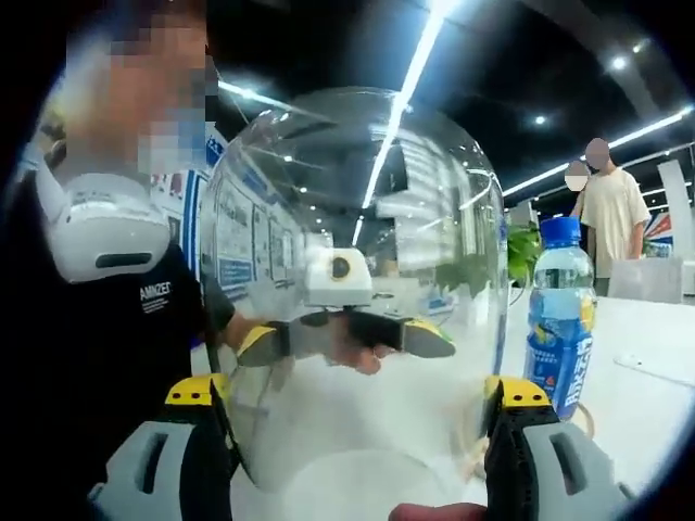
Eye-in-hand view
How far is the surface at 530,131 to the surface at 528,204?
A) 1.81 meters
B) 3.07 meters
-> A) 1.81 meters
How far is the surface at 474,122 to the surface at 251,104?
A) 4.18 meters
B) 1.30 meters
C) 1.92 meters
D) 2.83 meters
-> D) 2.83 meters
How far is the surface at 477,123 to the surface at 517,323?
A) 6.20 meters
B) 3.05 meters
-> B) 3.05 meters
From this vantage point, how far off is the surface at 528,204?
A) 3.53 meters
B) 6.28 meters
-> A) 3.53 meters
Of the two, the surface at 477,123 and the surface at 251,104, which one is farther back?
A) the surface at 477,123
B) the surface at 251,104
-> A) the surface at 477,123
